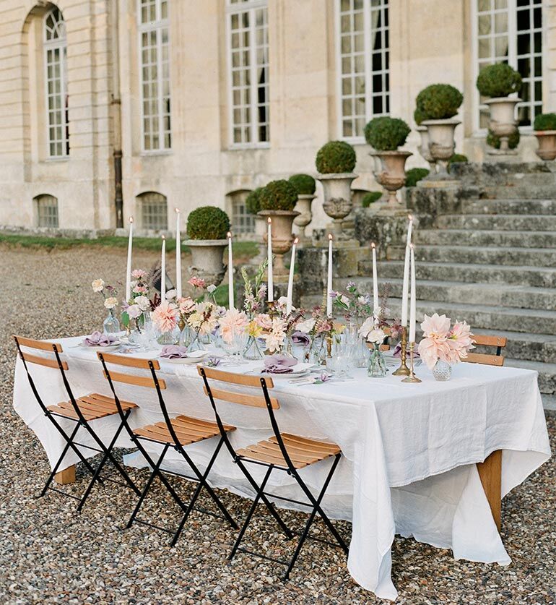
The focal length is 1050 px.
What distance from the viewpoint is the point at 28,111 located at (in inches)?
857

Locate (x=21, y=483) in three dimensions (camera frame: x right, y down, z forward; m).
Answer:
(-1.31, 0.93, 5.37)

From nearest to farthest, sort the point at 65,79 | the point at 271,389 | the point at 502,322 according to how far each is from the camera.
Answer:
the point at 271,389 → the point at 502,322 → the point at 65,79

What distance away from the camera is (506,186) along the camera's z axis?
9.50 meters

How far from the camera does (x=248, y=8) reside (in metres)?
16.8

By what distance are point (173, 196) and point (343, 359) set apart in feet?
45.2

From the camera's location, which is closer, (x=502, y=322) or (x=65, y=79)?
(x=502, y=322)

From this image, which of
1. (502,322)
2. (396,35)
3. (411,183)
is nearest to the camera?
(502,322)

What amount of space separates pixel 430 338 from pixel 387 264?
4.93 m

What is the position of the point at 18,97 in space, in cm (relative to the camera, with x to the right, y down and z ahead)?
(-537, -424, 2173)

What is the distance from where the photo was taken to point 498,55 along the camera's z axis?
13172 mm

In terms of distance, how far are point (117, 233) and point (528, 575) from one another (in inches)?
624

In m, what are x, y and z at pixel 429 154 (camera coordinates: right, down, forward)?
(1.42, -1.39, 9.84)

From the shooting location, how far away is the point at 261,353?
15.9 ft

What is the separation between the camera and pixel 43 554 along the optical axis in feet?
14.2

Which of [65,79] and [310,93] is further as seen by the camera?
[65,79]

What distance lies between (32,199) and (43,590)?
59.0 ft

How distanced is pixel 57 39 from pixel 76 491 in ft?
56.9

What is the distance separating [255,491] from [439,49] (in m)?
9.97

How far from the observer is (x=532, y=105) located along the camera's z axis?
1280 centimetres

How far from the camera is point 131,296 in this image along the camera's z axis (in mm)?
5566

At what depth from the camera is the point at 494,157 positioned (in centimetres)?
1009

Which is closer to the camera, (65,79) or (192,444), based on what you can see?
(192,444)
